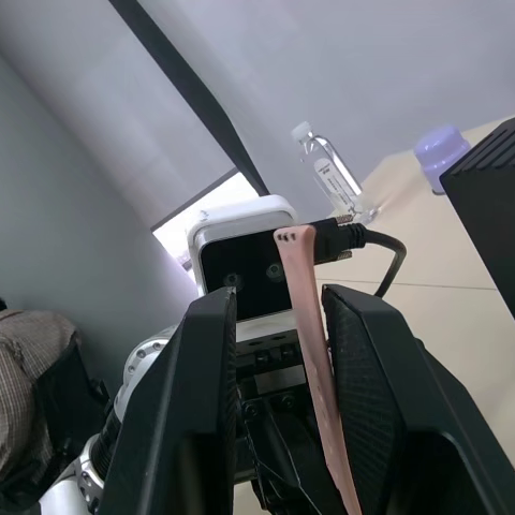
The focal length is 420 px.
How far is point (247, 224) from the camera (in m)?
0.16
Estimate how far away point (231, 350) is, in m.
0.07
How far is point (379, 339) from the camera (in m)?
0.07
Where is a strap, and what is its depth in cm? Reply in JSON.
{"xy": [306, 323], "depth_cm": 9.2}
